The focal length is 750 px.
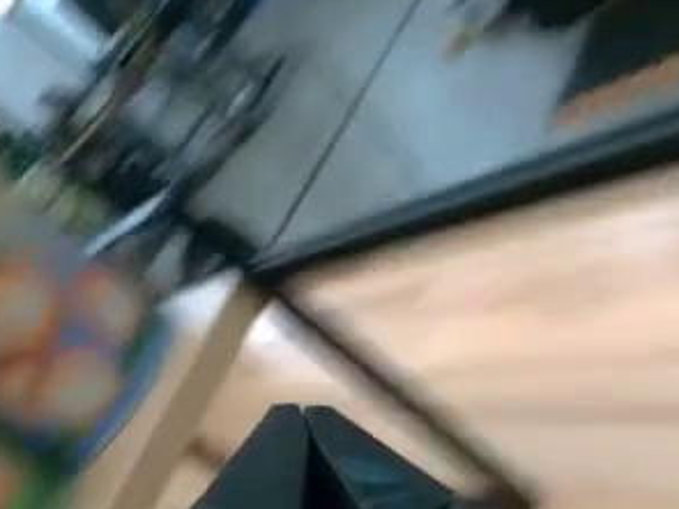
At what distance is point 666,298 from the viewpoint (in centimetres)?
30.4

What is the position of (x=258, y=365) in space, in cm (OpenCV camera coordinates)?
(-5.9, 7.9, 53.0)

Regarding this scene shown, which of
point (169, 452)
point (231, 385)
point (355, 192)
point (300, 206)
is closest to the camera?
point (169, 452)

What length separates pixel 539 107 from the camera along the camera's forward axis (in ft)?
7.591

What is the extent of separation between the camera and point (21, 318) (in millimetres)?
202

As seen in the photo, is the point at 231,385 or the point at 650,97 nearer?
the point at 231,385

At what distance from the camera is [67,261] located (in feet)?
0.718

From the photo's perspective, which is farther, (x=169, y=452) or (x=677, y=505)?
(x=677, y=505)

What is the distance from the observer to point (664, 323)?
296 mm

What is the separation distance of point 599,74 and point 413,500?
89.86 inches

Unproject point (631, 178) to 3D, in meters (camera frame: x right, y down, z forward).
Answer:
(0.133, -0.034, 0.369)

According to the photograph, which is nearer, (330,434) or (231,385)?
(330,434)

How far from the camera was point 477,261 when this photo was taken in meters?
0.420

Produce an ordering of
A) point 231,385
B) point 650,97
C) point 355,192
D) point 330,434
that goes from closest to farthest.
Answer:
point 330,434 → point 231,385 → point 650,97 → point 355,192

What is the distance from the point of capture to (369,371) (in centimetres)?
25.4

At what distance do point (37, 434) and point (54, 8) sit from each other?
184.43 inches

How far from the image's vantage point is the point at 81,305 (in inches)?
8.49

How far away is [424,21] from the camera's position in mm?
3614

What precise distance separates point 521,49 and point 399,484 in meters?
2.763

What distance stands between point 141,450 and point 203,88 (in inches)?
185.65

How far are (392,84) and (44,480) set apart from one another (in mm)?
3300

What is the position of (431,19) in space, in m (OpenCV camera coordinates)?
(0.404, -1.071, 3.585)

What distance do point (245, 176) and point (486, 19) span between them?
1.458 metres
